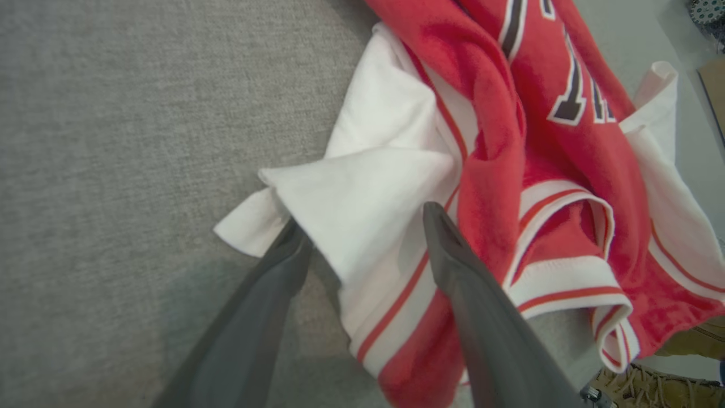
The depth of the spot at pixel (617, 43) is 0.239 m.
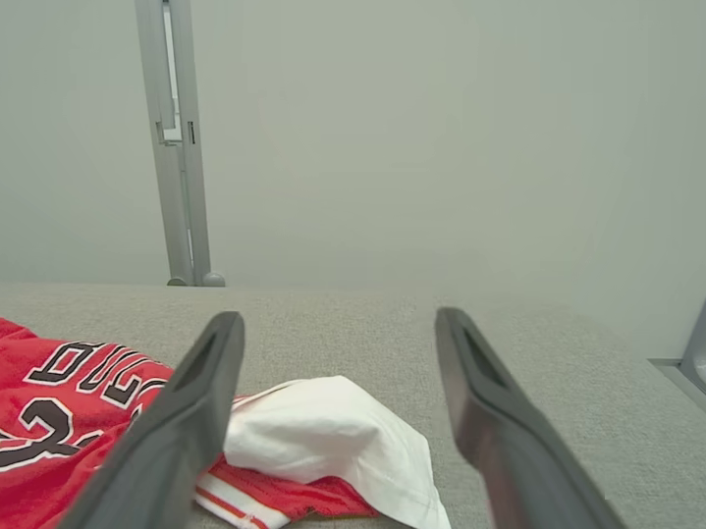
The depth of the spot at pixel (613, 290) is 0.932 m.
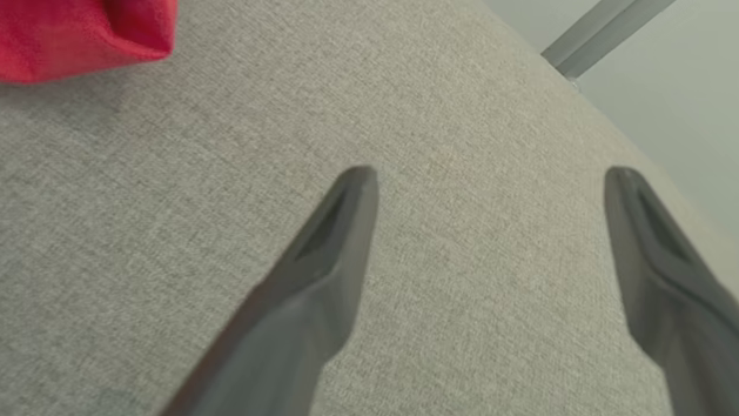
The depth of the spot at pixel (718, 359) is 0.066 m.
